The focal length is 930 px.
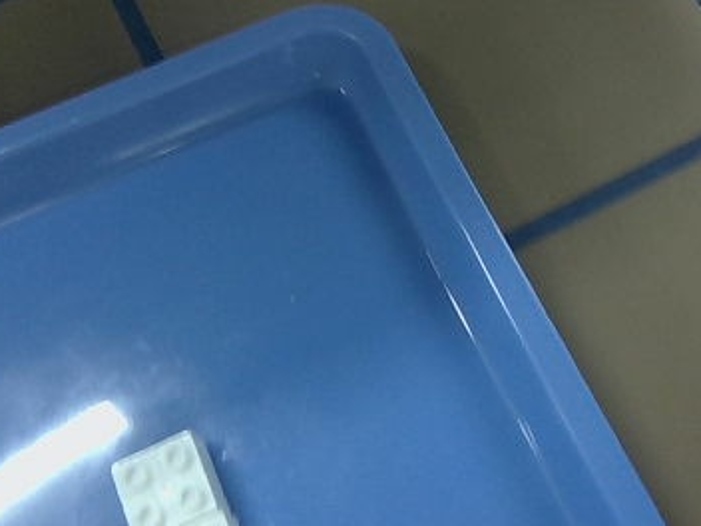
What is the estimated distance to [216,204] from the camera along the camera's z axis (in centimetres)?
40.8

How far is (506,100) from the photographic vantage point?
0.409 m

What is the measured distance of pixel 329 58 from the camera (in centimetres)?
41.2

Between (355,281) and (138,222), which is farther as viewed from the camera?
(138,222)

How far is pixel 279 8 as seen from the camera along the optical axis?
0.446 meters

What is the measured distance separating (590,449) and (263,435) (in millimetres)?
127

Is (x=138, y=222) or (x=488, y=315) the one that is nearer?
(x=488, y=315)

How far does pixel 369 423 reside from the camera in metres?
0.361

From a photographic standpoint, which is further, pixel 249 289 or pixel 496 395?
pixel 249 289

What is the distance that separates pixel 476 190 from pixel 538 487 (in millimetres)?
115

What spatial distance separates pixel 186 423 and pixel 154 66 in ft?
0.498

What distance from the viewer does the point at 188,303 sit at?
391mm

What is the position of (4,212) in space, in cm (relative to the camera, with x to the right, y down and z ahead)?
(-15.0, -2.2, 41.8)

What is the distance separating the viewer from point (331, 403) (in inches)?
14.43

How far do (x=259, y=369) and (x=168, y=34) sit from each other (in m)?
0.175

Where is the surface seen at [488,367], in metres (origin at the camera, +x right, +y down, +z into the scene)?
(0.054, 0.041, 0.362)

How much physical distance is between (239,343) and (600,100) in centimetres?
18.8

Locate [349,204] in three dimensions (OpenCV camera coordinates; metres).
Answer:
(0.000, -0.025, 0.399)

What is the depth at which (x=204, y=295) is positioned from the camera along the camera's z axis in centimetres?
39.2

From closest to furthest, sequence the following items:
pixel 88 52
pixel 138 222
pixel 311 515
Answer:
pixel 311 515 → pixel 138 222 → pixel 88 52

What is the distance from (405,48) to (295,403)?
17.2cm

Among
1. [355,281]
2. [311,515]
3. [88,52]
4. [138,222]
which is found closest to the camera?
[311,515]

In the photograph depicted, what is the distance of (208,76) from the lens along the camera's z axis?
40.3 cm
